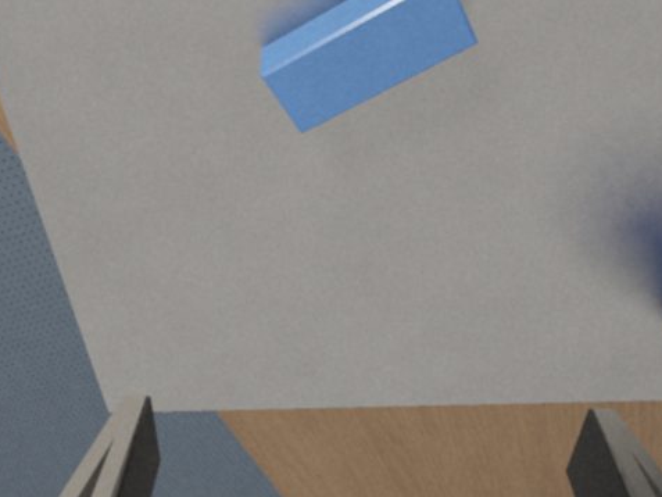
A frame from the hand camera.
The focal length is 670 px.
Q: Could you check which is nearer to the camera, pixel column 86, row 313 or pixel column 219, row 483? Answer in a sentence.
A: Of pixel column 86, row 313 and pixel column 219, row 483, the shallower in depth is pixel column 86, row 313.
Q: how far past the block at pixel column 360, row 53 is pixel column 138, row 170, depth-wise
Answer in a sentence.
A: Along the depth axis, pixel column 138, row 170 lies beyond the block at pixel column 360, row 53 by 6.6 centimetres.
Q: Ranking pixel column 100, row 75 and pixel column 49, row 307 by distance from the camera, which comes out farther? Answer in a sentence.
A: Between pixel column 49, row 307 and pixel column 100, row 75, the one that lies farther from the camera is pixel column 49, row 307.
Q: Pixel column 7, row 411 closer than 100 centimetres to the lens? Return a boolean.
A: false
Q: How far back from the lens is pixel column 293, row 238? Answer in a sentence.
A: In camera coordinates, pixel column 293, row 238 has a depth of 37.4 centimetres.
